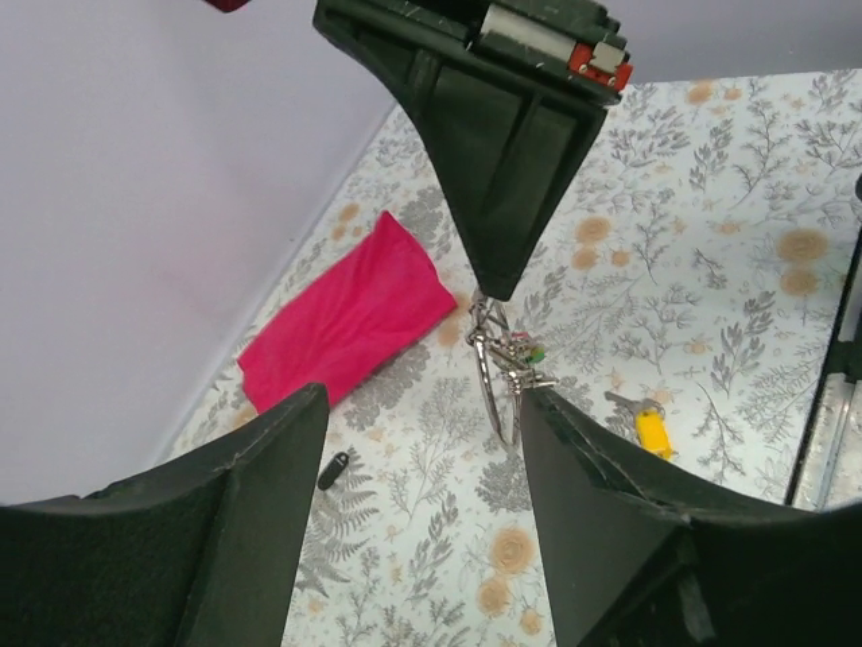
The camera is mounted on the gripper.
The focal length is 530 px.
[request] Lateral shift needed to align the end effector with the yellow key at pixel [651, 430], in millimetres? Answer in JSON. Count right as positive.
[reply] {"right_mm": 194}
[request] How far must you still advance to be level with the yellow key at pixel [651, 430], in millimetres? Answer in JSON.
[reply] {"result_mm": 144}
